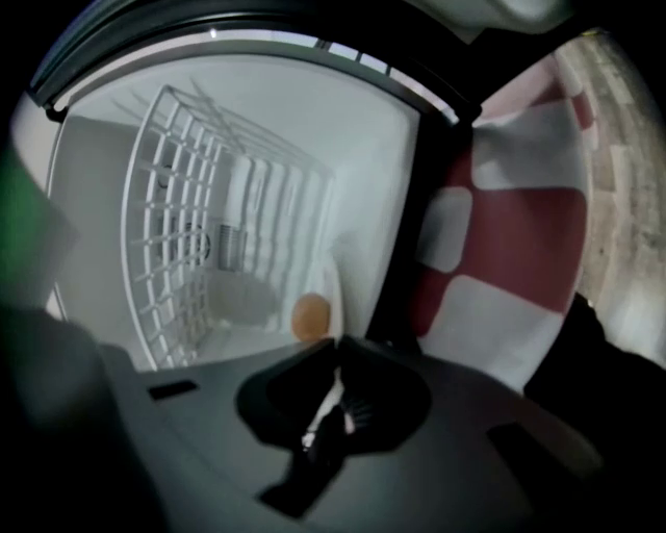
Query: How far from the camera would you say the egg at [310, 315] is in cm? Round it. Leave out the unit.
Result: 14
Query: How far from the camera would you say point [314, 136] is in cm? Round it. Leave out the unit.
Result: 15
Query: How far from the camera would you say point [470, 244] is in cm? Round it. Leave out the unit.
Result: 9
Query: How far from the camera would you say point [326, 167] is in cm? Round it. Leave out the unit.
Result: 23
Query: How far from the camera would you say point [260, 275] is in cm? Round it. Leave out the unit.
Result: 29
